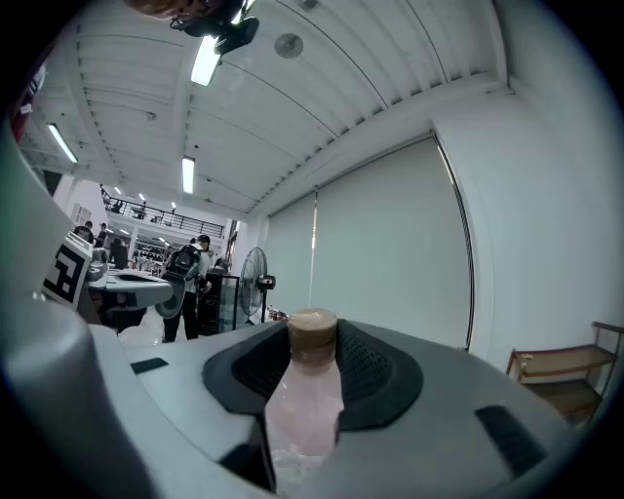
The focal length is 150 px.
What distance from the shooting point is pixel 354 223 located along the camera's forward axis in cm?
169.0

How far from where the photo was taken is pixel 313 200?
7.874 feet

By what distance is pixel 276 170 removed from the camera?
2.451 m

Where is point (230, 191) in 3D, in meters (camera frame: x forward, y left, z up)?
(3.120, 2.005, 1.345)

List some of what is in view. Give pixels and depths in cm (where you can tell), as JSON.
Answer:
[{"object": "brown cap", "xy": [313, 331], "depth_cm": 9.5}, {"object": "container", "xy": [304, 403]}]

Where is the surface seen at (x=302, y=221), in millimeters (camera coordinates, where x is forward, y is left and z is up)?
(2505, 202, 448)

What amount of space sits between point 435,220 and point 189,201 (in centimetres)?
510.0

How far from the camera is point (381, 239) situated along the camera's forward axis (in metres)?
1.398

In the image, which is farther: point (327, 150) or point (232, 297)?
point (232, 297)

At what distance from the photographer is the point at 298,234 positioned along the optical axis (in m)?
2.526

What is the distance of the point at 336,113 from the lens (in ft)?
4.512

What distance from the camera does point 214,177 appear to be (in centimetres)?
258.8

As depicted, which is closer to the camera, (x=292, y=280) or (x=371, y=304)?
(x=371, y=304)

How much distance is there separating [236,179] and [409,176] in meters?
3.043

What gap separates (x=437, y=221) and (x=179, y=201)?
207.42 inches

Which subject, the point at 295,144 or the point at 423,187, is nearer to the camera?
the point at 423,187

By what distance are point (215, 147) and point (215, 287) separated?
7.465 ft

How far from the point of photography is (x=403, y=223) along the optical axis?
4.127 ft
